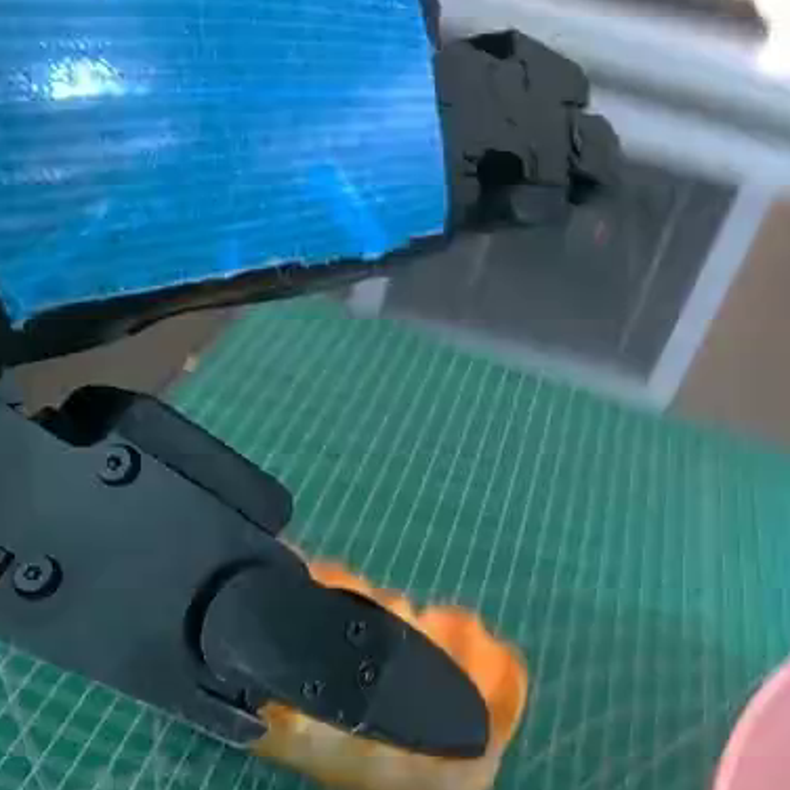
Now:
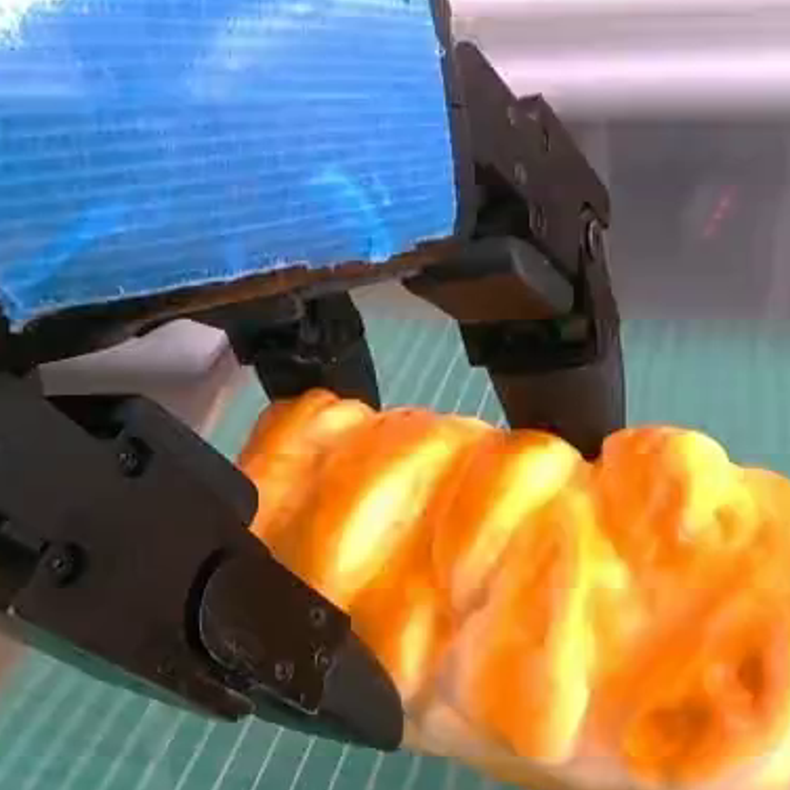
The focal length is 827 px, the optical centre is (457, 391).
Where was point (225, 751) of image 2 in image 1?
hidden
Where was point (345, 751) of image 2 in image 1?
hidden
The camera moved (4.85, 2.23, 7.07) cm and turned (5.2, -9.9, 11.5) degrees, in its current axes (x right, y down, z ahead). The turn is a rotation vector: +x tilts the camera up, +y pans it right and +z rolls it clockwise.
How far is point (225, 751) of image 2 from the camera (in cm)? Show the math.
Match in image 1: hidden, so can't triangulate
Depth by eye ≈ 22.2 cm
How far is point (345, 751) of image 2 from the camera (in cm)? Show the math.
Match in image 1: hidden, so can't triangulate
Depth by eye ≈ 22.0 cm
